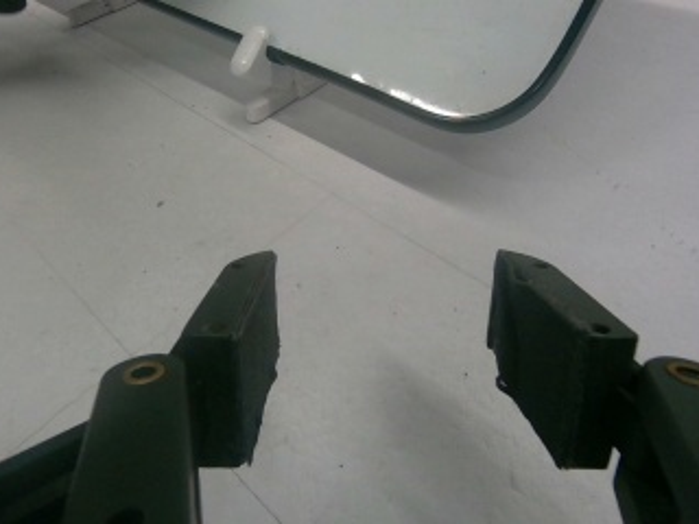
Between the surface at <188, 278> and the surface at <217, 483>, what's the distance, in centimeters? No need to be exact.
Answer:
Approx. 7 cm.
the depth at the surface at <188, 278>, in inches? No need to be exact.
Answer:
Approx. 7 in.
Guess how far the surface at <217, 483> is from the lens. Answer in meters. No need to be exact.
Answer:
Approx. 0.12 m.
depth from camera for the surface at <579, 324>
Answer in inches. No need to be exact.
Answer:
Approx. 3 in.
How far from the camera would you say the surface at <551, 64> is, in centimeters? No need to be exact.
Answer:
Approx. 15 cm.
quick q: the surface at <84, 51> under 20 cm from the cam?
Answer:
No.
